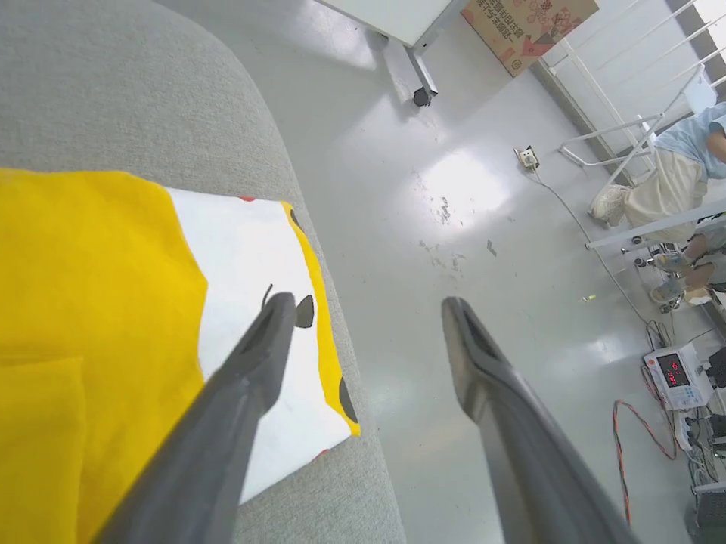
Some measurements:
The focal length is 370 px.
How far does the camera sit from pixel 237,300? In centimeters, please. The camera is 20 centimeters from pixel 237,300.
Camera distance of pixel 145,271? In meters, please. Maybe 0.15 meters.
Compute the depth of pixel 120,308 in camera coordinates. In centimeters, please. 14 centimeters or so.
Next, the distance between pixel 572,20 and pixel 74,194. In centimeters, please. Around 249 centimeters.
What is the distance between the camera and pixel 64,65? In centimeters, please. I'd estimate 19 centimeters.
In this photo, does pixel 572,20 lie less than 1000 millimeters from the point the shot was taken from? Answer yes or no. No
